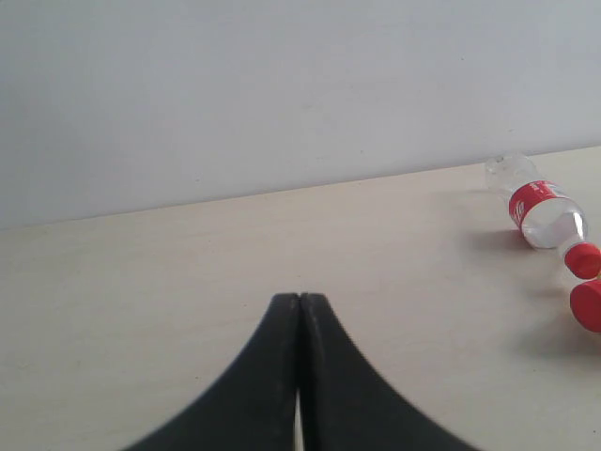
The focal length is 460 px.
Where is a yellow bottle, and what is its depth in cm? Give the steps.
Pixel: (589, 303)
Edge pixels: (585, 282), (585, 328)
Span in pixels = 328 - 282 = 46 px
Actual span: about 3.9 cm
Distance from the camera = focal length * actual span / span in pixels = 460 * 3.9 / 46 = 39.0 cm
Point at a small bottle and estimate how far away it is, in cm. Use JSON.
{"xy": [544, 212], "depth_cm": 48.3}
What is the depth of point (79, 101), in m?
0.604
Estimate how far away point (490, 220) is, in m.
0.577
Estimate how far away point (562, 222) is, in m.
0.466
